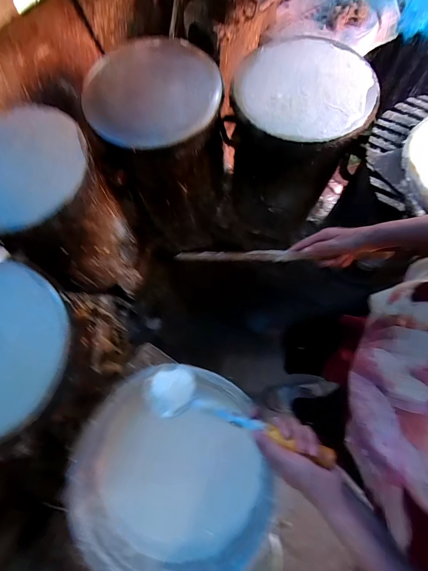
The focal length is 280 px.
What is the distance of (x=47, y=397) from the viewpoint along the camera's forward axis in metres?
0.552

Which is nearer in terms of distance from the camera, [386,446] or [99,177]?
[386,446]

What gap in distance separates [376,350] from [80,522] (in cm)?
78.9

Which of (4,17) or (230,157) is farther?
(230,157)

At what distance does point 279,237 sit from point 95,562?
3.824ft

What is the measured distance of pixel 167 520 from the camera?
0.727m

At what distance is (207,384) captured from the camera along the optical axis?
0.716 m

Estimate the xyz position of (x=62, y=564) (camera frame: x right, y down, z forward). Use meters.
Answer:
(-0.593, 1.092, 1.085)

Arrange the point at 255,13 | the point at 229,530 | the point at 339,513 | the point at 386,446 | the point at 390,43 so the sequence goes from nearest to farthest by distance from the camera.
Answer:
the point at 386,446 < the point at 339,513 < the point at 229,530 < the point at 255,13 < the point at 390,43

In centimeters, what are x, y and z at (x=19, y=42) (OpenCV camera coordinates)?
(-60.4, -75.2, 86.0)

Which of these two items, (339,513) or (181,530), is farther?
(181,530)

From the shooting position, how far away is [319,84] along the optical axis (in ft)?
2.359

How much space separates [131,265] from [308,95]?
83.1 cm

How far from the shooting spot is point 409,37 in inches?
52.14

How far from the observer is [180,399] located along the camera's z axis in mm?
543

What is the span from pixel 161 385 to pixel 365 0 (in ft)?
5.357

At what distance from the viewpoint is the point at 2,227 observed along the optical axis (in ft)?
2.241

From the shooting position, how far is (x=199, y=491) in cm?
76.3

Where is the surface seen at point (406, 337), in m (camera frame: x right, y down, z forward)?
(0.229, 0.062, 0.330)

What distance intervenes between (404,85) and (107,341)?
1953 mm

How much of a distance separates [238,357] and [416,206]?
95.8cm

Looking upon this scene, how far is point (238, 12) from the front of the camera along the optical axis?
89.0cm

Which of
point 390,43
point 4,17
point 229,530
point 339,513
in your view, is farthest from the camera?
point 390,43
